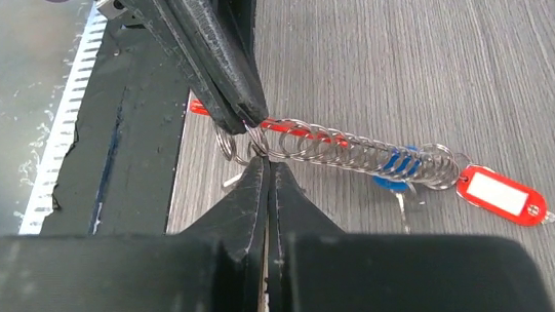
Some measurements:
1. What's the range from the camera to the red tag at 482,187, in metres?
0.222 metres
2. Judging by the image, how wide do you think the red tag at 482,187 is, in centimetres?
2.0 centimetres
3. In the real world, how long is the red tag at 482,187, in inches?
2.0 inches
